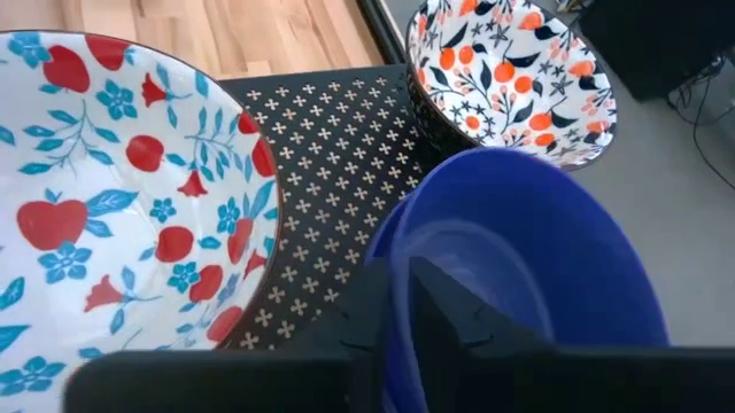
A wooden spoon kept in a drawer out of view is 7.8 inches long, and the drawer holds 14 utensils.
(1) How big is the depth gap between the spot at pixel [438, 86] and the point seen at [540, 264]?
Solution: 7.0 centimetres
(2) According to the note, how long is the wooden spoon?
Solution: 7.8 inches
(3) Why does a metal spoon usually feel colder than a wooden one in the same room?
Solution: Metal conducts heat away from your hand faster than wood does.
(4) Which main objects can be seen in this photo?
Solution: Two patterned bowls, a blue container, a dark patterned mat and the gripper
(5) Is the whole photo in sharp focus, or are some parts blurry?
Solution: Some parts are blurry, especially the dark gripper at the bottom edge.
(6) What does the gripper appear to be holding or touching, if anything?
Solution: The rim of a blue container
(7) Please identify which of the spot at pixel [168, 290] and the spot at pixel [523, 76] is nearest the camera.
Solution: the spot at pixel [168, 290]
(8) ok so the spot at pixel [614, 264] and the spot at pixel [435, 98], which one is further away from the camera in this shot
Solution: the spot at pixel [435, 98]
